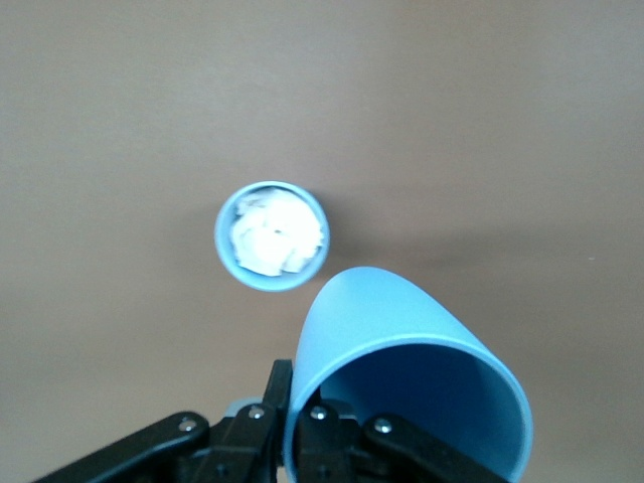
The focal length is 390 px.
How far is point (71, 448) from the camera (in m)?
0.435
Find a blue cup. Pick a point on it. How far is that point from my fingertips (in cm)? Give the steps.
Where the fingertips would meet: at (298, 384), depth ≈ 16.4 cm
Blue cup: at (287, 281), depth ≈ 31.1 cm
Forward = object depth − fingertip depth = 31.1 − 16.4 = 14.7 cm
Right of the fingertips ≈ -1.9 cm
Down from the fingertips ≈ -2.9 cm
Straight-line distance = √(forward² + right² + down²) = √(14.7² + (-1.9)² + (-2.9)²) = 15.1 cm
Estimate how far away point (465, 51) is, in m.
0.343
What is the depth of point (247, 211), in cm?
30.2
